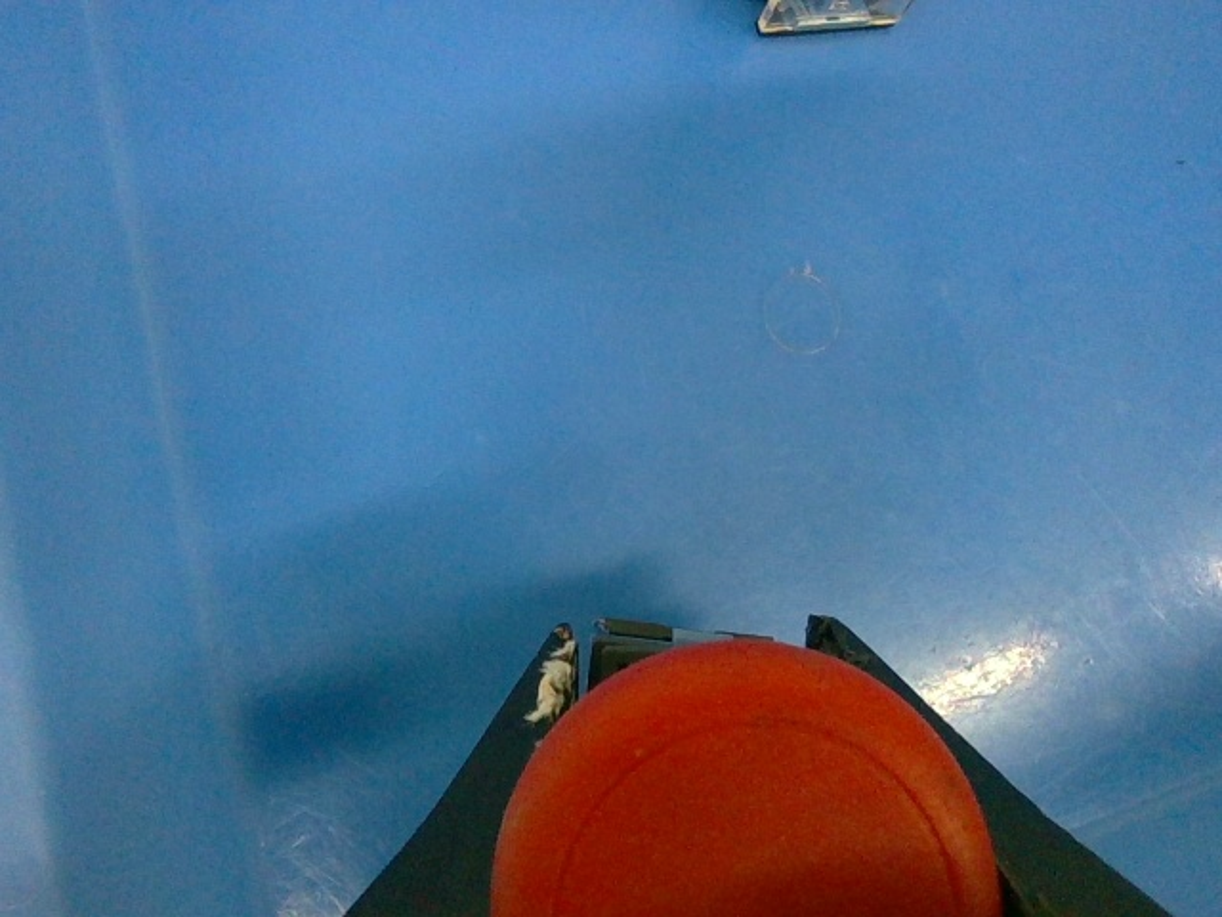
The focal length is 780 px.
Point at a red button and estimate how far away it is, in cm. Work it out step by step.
Position in the image: (736, 778)
Edge pixels: (522, 778), (965, 778)
Size in the image = 965 − 522 = 443 px
Physical size ≈ 3.7 cm
Distance from the camera = focal length × physical size ÷ size in the image = 780 × 3.7 ÷ 443 = 6.5 cm
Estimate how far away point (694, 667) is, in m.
0.066
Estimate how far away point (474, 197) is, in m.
0.135
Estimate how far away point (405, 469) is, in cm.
12.4
